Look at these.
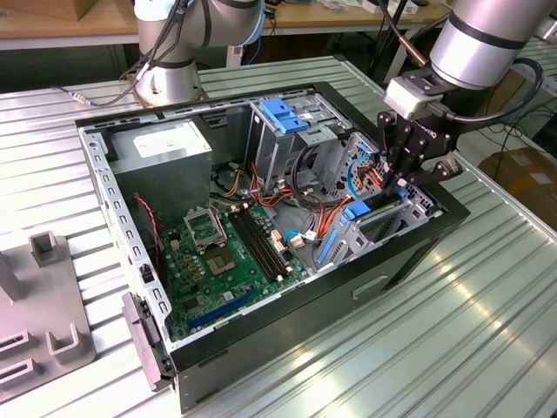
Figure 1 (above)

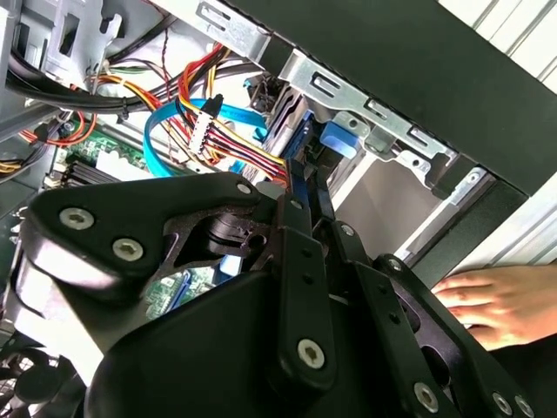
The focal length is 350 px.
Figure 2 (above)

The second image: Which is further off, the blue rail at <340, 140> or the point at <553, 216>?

The point at <553, 216>.

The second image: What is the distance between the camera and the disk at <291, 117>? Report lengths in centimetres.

About 17.7 cm.

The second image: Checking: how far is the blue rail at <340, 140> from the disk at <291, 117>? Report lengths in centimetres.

About 3.6 cm.

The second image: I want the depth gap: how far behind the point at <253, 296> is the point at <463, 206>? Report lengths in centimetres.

About 7.8 cm.

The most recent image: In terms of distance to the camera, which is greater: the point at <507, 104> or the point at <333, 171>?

The point at <333, 171>.

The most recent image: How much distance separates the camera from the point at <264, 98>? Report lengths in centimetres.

About 26.7 cm.

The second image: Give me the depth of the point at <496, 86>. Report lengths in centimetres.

About 13.0 cm.

